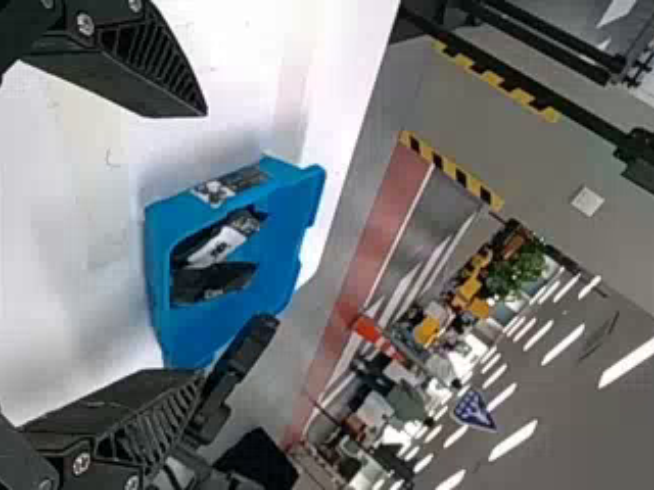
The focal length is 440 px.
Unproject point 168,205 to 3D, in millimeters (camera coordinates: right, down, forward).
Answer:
(-166, -42, 483)

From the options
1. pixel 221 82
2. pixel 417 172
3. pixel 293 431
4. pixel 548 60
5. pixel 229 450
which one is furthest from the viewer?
pixel 293 431

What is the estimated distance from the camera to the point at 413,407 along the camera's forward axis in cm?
644.6

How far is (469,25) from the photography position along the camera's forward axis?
2527mm

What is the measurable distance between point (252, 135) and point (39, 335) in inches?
12.33

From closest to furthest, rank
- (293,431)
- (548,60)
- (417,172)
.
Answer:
(548,60)
(417,172)
(293,431)

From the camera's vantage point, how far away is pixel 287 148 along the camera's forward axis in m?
0.608

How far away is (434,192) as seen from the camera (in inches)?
167.50

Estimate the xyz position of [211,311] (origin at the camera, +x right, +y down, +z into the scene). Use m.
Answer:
(-0.173, 0.101, 0.687)

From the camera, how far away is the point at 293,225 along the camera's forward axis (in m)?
0.650

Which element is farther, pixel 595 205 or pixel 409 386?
pixel 409 386

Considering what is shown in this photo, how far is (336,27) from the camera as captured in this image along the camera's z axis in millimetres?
520

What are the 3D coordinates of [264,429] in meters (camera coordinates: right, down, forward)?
(-0.709, 2.136, 5.173)

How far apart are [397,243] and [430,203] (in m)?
0.527

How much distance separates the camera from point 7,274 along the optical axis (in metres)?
0.415

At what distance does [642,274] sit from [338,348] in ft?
12.210

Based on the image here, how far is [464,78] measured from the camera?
2381 mm

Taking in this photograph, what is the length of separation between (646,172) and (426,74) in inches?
56.64

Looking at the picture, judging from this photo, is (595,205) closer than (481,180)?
Yes

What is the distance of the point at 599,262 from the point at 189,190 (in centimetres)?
240.3

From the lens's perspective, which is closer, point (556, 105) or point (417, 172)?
point (556, 105)

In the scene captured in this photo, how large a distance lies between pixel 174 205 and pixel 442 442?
786.4 cm

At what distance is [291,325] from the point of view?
3611mm
